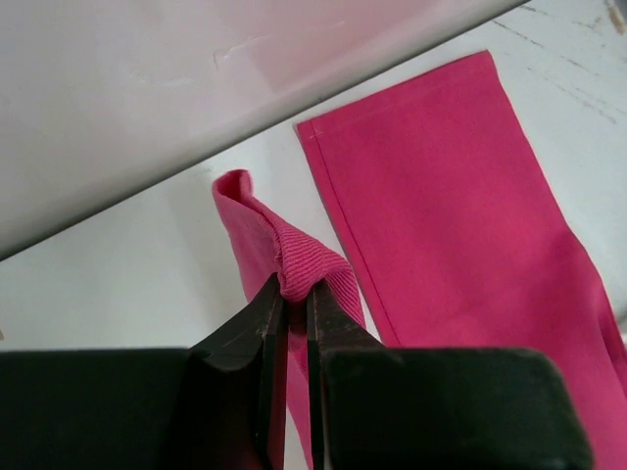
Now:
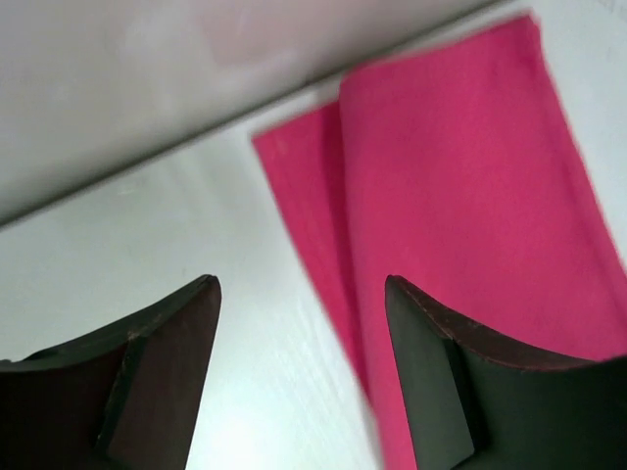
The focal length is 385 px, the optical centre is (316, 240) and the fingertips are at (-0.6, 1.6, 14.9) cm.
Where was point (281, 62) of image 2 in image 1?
[307, 82]
